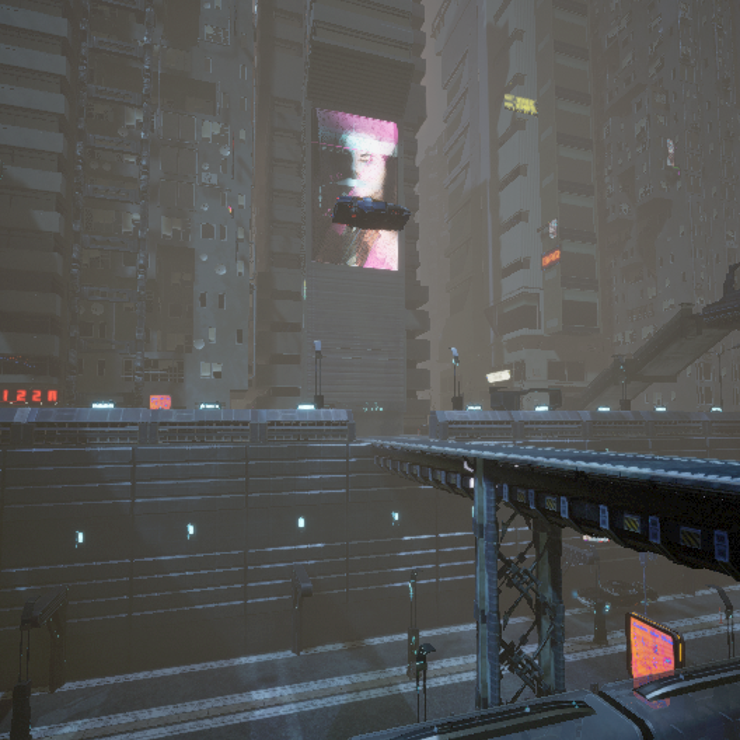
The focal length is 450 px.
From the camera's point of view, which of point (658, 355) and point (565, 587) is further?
point (658, 355)

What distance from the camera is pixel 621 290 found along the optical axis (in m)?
67.4

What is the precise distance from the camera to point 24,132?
3334 centimetres

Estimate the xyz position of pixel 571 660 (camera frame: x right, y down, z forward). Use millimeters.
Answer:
(11149, 16202, 24043)

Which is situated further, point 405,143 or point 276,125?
point 405,143

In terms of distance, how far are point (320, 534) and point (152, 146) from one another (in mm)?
34696

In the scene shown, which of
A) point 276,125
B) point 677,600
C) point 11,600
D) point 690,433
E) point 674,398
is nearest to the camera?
point 11,600

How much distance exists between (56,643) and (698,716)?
89.9ft

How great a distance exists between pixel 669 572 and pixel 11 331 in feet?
170

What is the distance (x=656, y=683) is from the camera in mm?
13244

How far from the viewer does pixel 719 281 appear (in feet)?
196

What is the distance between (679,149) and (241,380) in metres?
62.4

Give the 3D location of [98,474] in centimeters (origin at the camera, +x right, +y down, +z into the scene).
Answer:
(-1448, 564, 2353)

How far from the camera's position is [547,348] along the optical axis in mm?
58008

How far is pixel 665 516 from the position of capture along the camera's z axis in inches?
362

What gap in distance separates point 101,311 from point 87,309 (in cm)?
105

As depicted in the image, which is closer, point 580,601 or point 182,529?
point 182,529

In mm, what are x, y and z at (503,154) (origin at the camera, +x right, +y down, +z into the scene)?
(17825, -28454, 61808)

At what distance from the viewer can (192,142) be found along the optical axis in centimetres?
3966

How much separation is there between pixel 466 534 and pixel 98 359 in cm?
3093

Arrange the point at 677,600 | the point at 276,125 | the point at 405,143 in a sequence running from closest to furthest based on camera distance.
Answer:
the point at 677,600, the point at 276,125, the point at 405,143

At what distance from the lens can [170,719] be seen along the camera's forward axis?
751 inches

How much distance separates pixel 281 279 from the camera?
4207cm
